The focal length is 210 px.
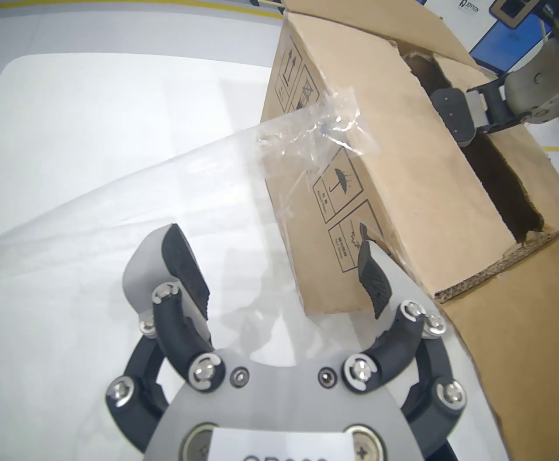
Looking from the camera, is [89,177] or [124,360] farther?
[89,177]

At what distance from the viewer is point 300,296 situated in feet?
0.756

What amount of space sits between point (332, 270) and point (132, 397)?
0.139 meters

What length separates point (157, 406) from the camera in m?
0.065

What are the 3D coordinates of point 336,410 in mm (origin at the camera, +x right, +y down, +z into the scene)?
(13, 46, 51)

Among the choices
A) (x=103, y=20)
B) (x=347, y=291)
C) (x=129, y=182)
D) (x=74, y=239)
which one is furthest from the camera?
(x=103, y=20)

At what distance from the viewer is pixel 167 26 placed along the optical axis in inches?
49.50

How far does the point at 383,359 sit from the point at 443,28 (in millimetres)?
440

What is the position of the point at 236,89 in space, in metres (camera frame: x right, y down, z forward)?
(-0.079, -0.233, 0.336)

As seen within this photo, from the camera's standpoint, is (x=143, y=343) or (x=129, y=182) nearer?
(x=143, y=343)

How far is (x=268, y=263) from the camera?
0.242 metres

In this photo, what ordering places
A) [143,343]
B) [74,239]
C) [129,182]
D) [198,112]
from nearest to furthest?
[143,343] < [74,239] < [129,182] < [198,112]

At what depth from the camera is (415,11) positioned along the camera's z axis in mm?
250

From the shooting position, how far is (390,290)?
8.9cm

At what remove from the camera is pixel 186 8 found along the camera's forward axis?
4.529ft

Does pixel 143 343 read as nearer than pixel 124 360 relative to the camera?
Yes

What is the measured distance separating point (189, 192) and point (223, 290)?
0.125m

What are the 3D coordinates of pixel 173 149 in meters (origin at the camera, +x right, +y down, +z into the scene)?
(-0.144, -0.106, 0.265)

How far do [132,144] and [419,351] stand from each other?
336 millimetres

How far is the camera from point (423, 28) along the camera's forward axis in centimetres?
23.8

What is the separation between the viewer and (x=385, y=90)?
0.158 metres

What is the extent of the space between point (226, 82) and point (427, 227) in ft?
1.226

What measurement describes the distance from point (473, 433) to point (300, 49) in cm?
44.8
